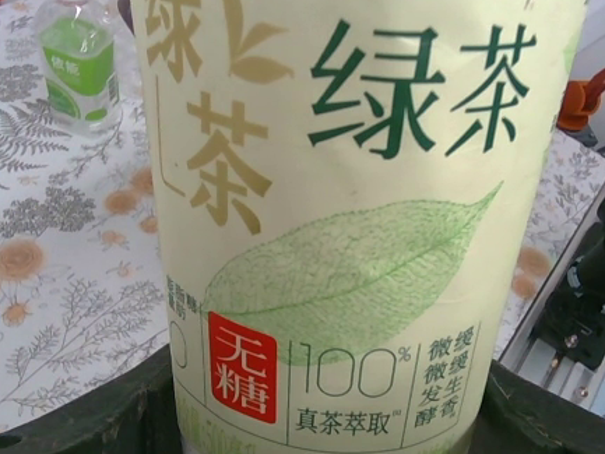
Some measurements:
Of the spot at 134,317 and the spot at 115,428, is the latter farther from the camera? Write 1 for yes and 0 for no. 0
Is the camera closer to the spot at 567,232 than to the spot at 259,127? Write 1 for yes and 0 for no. 0
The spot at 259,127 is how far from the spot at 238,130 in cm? 0.3 centimeters
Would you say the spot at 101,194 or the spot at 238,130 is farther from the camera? the spot at 101,194
